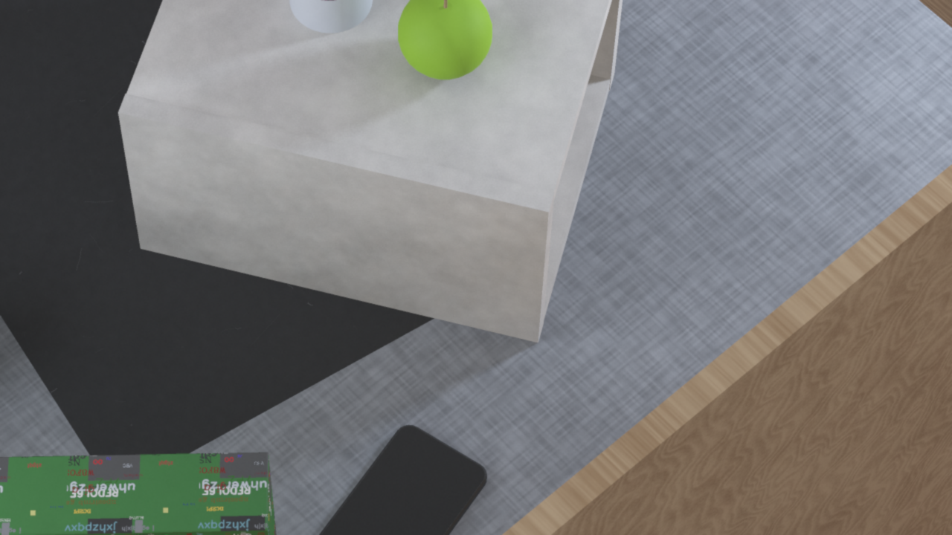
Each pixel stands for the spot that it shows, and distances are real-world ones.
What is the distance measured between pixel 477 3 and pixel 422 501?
0.362m

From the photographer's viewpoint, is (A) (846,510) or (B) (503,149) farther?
(A) (846,510)

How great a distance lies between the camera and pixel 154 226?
211.7cm

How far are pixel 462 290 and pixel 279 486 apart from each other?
19.6 cm

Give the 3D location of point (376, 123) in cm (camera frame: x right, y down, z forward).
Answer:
(-7.0, -10.1, 198.9)

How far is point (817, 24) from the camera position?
89.36 inches

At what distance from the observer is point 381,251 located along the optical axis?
6.763ft

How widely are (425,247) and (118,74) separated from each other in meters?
0.341

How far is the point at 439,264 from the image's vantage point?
6.742 feet

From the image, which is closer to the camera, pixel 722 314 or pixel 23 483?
pixel 23 483

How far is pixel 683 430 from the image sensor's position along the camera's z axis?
177.4 cm

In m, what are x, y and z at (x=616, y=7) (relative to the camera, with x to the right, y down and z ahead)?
(0.106, -0.197, 2.135)

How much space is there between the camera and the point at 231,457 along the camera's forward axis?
5.788 ft

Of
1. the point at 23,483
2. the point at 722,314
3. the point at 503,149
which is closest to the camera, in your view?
the point at 23,483

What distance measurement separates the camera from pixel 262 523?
68.58 inches

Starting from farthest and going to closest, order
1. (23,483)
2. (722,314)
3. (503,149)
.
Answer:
(722,314) → (503,149) → (23,483)

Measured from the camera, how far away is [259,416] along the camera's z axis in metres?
2.083

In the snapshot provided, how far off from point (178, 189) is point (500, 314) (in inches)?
10.01

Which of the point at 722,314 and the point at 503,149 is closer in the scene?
the point at 503,149

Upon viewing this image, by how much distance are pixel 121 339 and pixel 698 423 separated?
52.2 centimetres

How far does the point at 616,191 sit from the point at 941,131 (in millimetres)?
264

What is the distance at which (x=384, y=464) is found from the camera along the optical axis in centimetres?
205.6

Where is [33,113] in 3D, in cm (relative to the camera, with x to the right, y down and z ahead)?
(-34.6, -12.1, 221.2)
